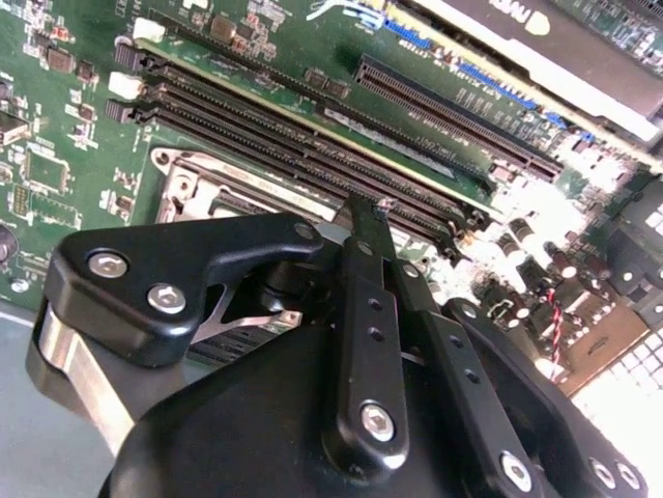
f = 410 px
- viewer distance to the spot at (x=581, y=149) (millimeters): 165
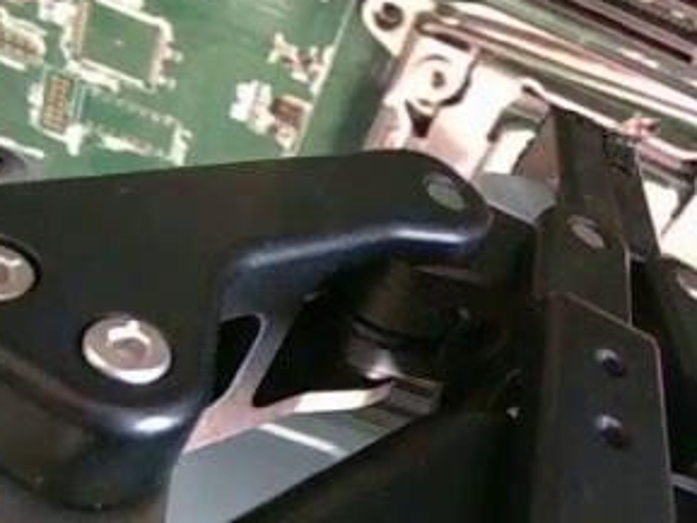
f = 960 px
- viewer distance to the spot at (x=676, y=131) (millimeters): 177
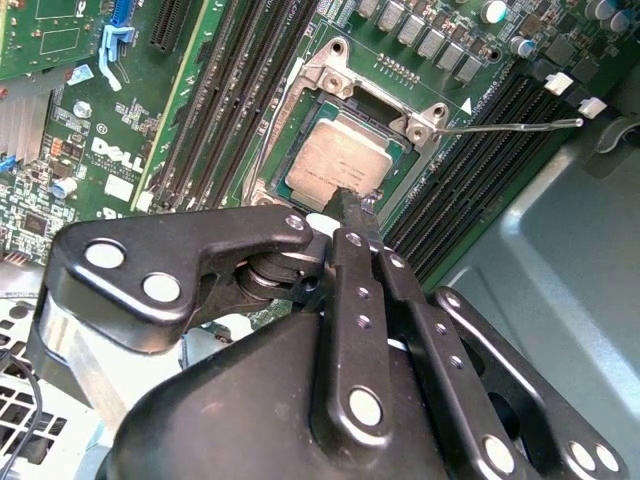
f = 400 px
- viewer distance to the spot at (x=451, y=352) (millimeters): 87
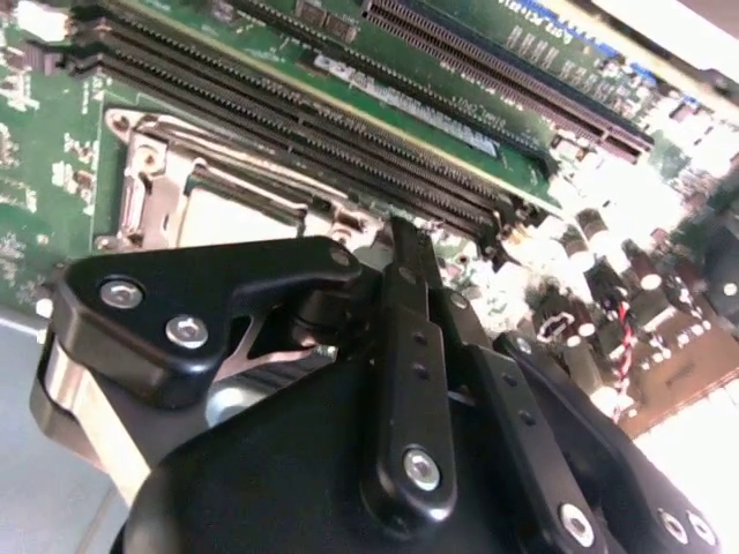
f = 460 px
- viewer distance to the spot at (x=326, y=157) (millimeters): 145
